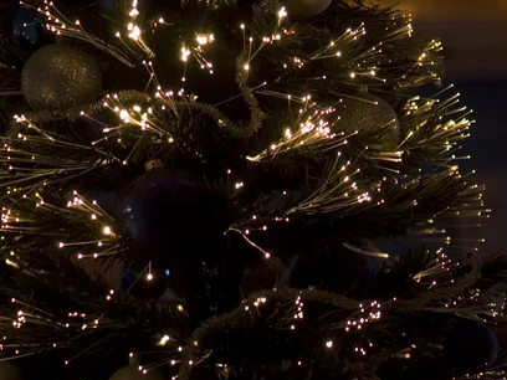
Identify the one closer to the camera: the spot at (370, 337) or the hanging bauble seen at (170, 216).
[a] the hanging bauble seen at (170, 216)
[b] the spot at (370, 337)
a
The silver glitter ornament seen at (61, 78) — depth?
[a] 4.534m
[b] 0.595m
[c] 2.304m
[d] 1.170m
d
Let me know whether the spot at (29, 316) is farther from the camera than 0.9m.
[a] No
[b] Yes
b
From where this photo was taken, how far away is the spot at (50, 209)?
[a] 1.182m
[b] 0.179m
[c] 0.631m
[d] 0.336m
a
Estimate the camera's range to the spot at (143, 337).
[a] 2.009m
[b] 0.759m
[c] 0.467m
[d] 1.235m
d
